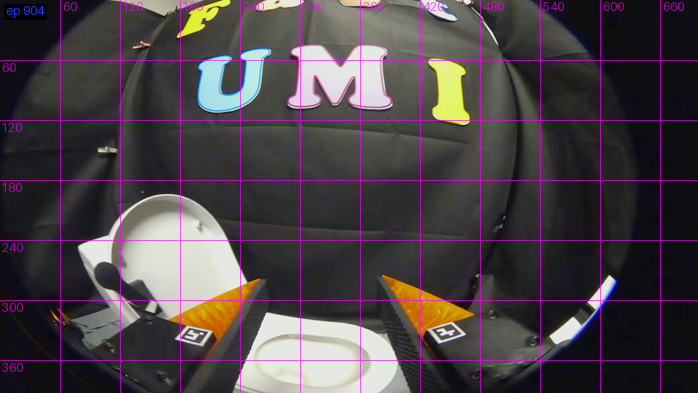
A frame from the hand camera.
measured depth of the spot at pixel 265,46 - 64.3 cm
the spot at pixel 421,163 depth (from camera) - 74.1 cm
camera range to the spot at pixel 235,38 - 62.3 cm
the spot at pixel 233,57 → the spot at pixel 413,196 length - 96.8 cm
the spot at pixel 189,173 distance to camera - 72.2 cm
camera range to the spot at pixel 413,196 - 75.9 cm
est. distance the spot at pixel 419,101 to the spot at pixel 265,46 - 65.8 cm
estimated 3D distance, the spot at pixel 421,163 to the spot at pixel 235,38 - 100.5 cm
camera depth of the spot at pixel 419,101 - 70.1 cm
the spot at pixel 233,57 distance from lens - 64.4 cm
